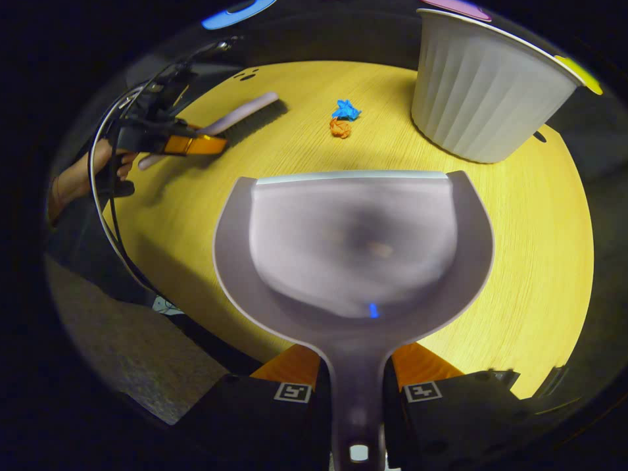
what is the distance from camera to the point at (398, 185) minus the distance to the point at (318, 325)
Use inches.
Roughly 1.0 inches.
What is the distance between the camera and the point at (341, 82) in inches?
The depth is 13.4 inches.
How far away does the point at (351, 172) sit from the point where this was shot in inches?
6.7 inches, roughly.
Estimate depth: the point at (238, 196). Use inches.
It's 7.1 inches away.
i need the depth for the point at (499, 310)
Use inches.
Maybe 5.9 inches.
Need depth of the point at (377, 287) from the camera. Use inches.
That's 6.0 inches.
